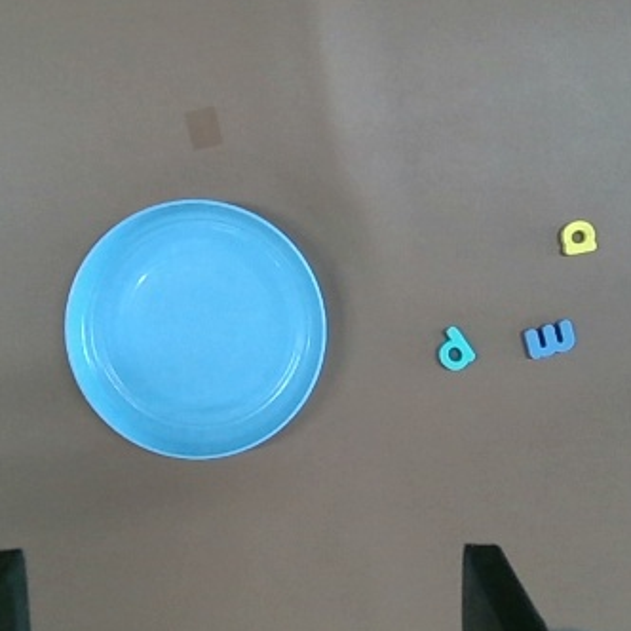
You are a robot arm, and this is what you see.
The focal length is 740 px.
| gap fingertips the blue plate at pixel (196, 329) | 16.4 inches |
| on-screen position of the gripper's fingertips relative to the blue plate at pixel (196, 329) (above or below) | below |
